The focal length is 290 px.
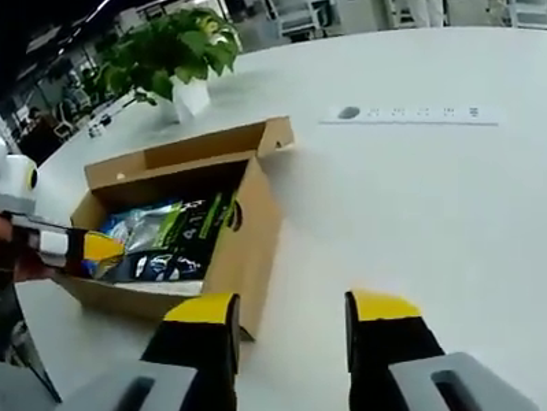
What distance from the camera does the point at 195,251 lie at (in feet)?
0.827

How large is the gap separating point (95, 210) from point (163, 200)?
14.3 centimetres

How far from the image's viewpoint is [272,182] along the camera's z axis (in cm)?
39.7

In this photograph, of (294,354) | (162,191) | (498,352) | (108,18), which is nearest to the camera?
(498,352)

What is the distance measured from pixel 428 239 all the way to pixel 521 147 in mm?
198

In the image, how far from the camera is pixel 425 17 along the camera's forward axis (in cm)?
186.3

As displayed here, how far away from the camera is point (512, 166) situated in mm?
255

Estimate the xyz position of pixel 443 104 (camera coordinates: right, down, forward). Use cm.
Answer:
(27.3, -15.5, 38.5)

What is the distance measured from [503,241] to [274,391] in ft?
0.792

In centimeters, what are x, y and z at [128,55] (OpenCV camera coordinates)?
(-33.2, -32.1, 52.3)

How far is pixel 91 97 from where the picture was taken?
4.762m

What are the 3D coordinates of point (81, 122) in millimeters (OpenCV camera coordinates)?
(-3790, -1472, 4583)

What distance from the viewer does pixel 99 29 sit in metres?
4.617

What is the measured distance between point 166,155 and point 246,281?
351mm

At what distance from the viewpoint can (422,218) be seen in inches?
10.49

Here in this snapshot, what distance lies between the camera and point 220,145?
46.2cm

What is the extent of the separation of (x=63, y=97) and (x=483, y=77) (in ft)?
21.821

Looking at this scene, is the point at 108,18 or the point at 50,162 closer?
the point at 50,162

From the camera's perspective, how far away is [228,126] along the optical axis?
1.942 feet

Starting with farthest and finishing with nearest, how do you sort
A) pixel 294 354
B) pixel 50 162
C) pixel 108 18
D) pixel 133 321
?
pixel 108 18 > pixel 50 162 > pixel 133 321 > pixel 294 354

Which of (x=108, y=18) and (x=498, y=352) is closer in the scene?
(x=498, y=352)

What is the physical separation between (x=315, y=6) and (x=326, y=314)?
11.546ft
